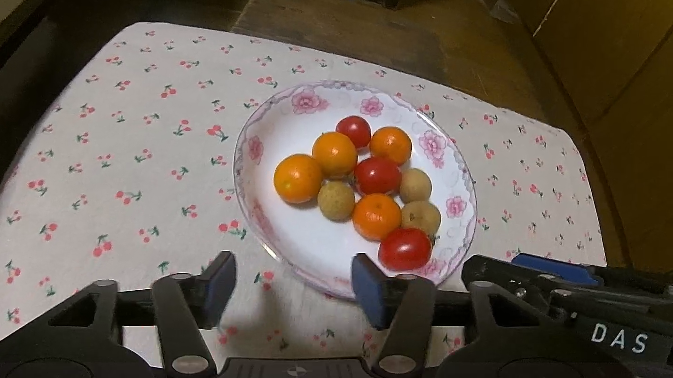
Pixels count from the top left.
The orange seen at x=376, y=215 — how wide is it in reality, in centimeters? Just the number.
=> 3.3
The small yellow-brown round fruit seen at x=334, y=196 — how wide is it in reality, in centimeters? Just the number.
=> 2.5
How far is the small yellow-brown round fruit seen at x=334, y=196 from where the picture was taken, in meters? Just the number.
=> 0.237
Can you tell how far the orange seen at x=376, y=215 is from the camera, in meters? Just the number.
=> 0.233
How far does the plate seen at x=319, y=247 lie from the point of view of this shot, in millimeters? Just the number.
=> 238
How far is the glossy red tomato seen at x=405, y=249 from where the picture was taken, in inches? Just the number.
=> 8.6
